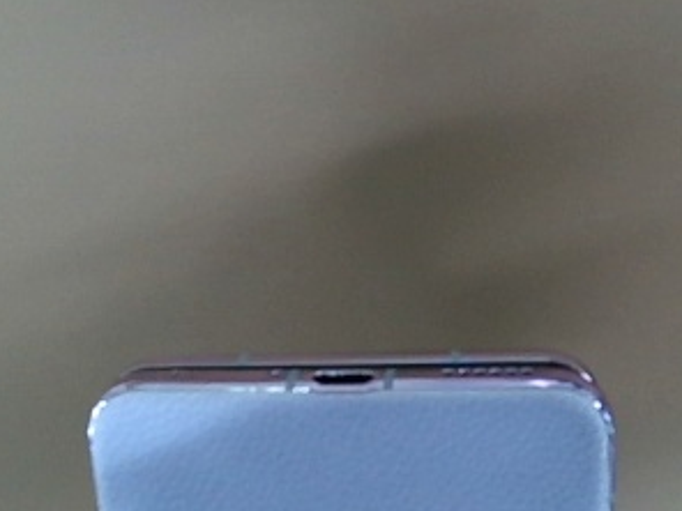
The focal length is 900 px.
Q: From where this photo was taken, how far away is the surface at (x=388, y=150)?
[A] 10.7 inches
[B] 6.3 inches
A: A
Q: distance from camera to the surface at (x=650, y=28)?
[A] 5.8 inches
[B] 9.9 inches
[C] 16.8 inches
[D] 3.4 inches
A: B
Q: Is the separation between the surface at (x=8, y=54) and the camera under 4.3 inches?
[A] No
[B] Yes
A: A
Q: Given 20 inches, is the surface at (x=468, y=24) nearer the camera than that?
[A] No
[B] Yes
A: B
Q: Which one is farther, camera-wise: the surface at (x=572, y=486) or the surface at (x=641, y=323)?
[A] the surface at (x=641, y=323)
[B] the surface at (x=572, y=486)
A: A
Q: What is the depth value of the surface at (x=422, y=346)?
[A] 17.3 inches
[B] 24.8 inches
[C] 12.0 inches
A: C
